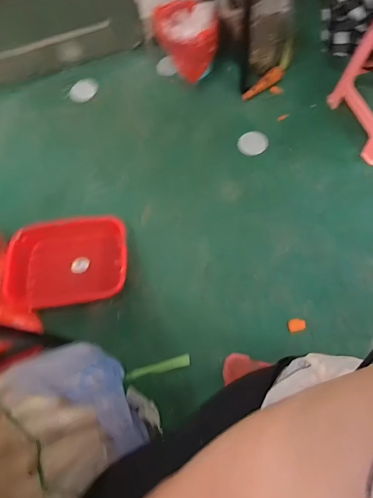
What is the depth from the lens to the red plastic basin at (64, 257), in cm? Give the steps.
Edge pixels: (3, 272), (128, 254)
Real span across the view ≈ 42.9 cm
Span in the image = √((128 − 3)² + (272 − 254)²) = 126 px
Focal length ≈ 340 px
Depth = focal length × real span ÷ span in the image = 340 × 42.9 ÷ 126 = 115.8 cm
